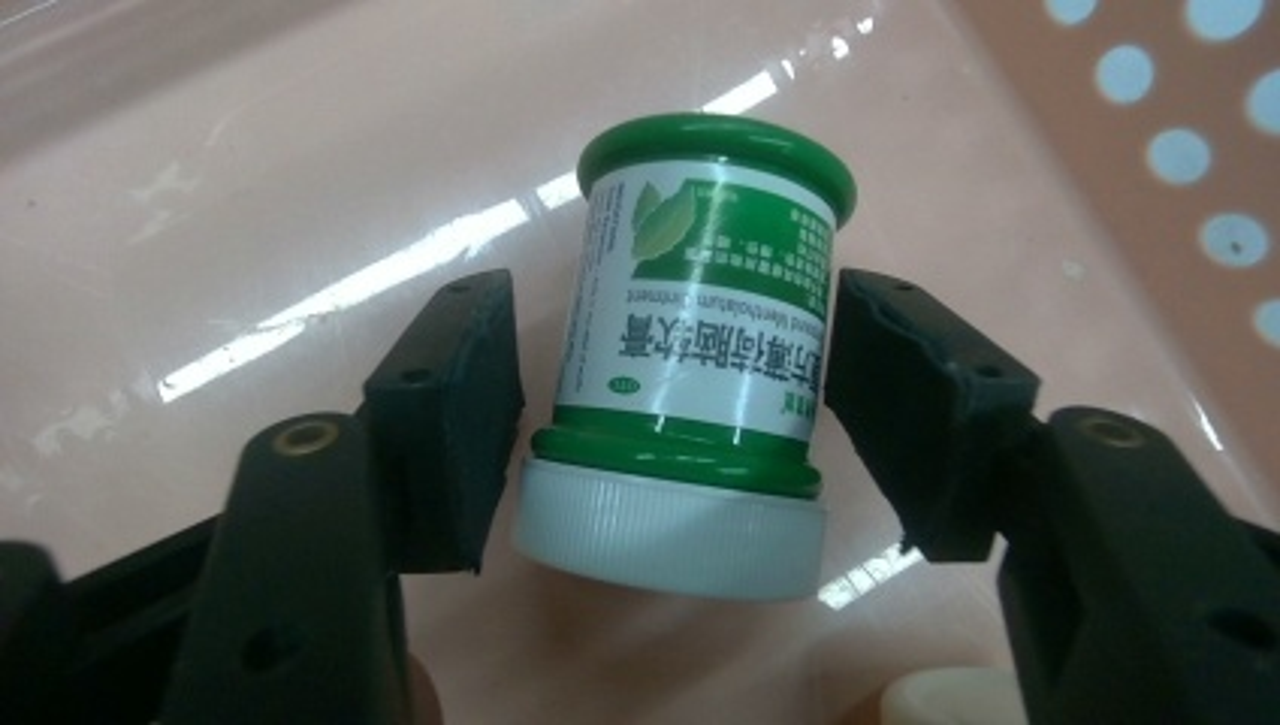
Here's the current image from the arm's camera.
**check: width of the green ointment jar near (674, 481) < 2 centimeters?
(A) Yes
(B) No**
B

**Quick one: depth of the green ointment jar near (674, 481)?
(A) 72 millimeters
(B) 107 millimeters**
A

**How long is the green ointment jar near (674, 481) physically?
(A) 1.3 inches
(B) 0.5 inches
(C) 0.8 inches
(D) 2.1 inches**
D

